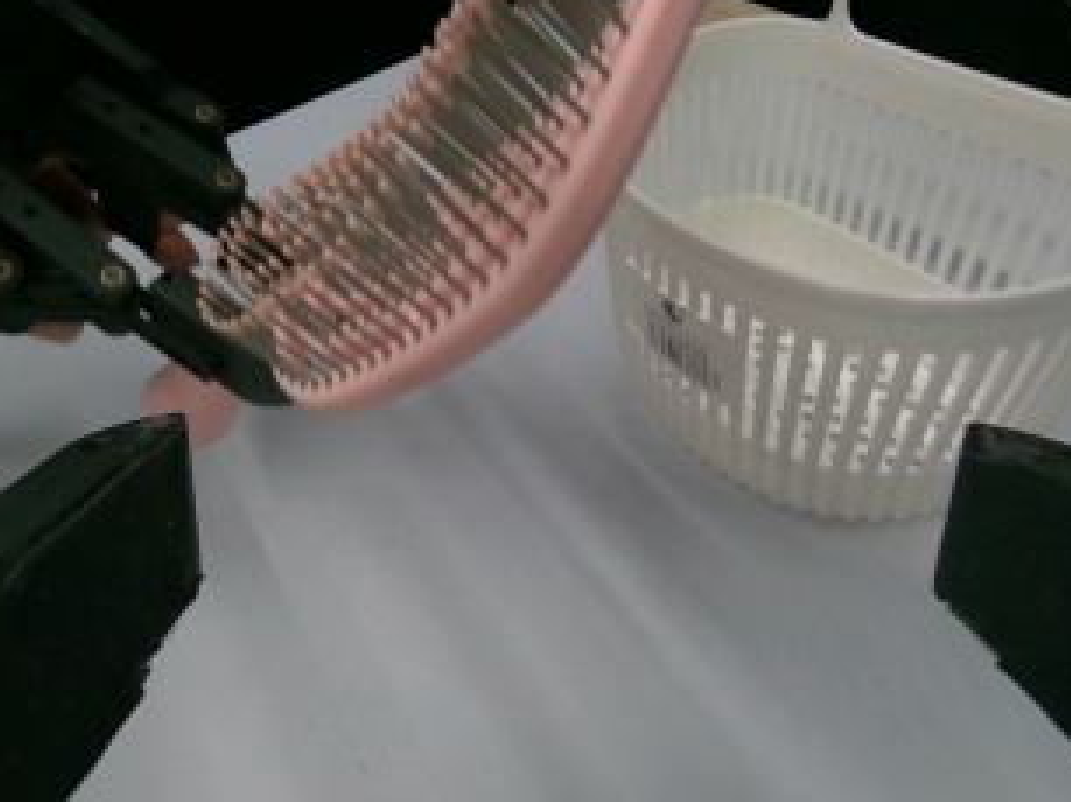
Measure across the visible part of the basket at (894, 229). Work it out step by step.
Physical size: about 14.1 cm
Edge pixels: (908, 50), (908, 516)
Apparent size = 516 - 50 = 466 px
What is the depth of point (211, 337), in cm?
17.4
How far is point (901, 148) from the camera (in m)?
0.246
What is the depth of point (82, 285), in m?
0.168
